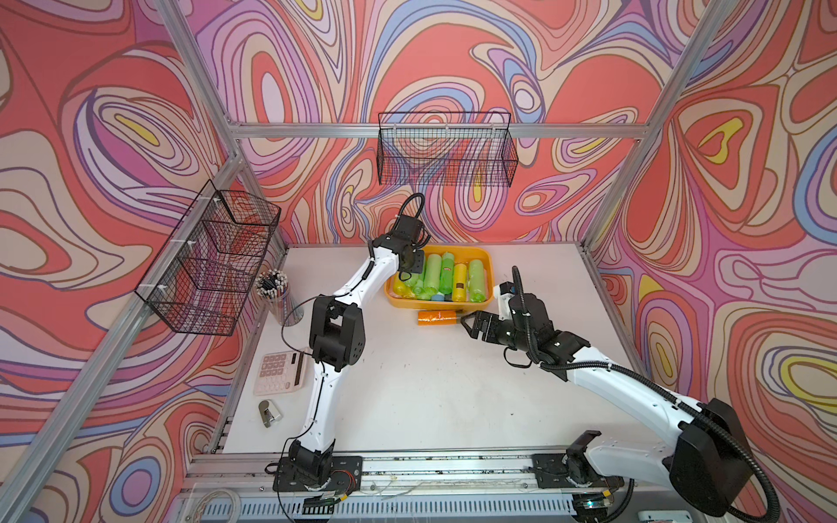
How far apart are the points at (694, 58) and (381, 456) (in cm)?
121.3
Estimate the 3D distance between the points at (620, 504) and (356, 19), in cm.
124.9
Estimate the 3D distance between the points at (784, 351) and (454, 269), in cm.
74.2
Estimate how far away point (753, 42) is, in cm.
64.2
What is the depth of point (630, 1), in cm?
71.7
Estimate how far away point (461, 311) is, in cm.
99.3
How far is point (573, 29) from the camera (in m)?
0.756
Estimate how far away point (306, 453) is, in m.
0.641
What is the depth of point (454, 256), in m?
1.104
